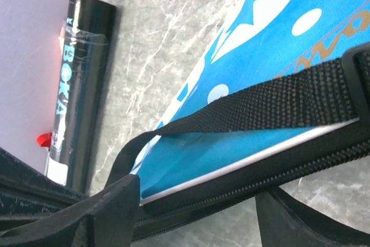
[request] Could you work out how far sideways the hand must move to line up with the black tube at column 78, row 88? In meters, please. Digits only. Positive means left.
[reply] 0.20
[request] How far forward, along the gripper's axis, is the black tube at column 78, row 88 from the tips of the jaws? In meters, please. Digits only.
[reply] 0.28
